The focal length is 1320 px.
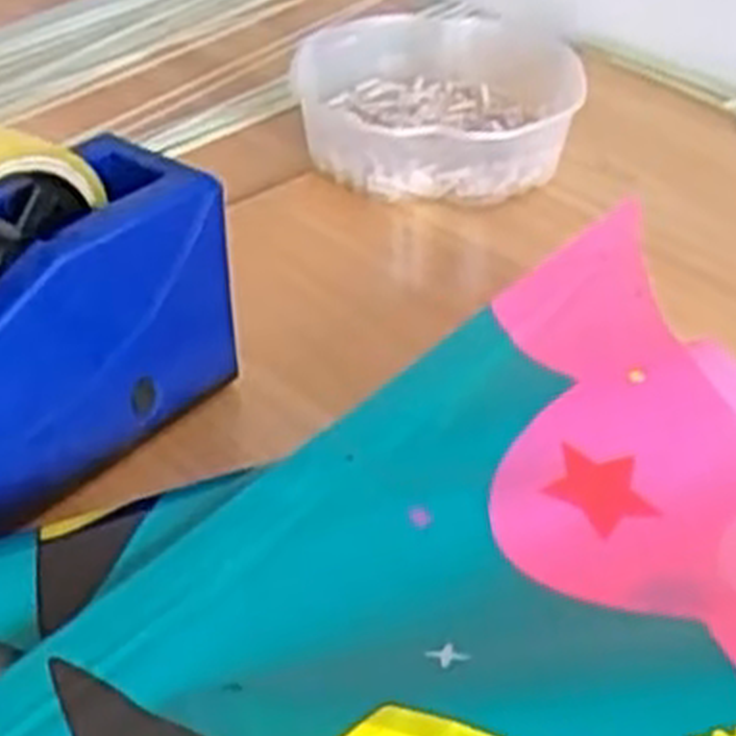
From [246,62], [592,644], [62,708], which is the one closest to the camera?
[62,708]

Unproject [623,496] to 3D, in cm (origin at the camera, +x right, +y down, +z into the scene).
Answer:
(9.6, 4.9, 49.7)

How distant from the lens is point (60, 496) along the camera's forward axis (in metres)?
0.487

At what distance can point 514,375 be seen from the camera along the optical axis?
53.1 cm

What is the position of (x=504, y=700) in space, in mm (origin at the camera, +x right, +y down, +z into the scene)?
(42, 102, 401)

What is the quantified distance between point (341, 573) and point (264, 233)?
262mm

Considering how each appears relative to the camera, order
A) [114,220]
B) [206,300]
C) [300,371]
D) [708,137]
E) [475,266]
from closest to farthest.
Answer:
[114,220]
[206,300]
[300,371]
[475,266]
[708,137]

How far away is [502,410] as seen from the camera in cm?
51.5

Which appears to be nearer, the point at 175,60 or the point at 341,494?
the point at 341,494

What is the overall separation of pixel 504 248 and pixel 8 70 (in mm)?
342

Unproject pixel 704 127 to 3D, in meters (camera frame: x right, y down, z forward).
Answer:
(0.195, -0.138, 0.781)

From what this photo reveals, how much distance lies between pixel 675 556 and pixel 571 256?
0.170m

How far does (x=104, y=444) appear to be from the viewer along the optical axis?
1.648 feet

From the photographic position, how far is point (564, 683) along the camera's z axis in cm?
40.9

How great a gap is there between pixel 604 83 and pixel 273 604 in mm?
509

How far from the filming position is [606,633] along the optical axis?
0.429 m

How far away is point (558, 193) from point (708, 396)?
20.3 centimetres

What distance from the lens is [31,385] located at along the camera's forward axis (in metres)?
0.464

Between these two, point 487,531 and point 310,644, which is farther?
point 487,531

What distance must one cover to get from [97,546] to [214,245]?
138 mm

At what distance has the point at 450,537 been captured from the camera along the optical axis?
0.459 meters

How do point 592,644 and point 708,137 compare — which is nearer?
point 592,644

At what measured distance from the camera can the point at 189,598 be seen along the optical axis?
16.39 inches
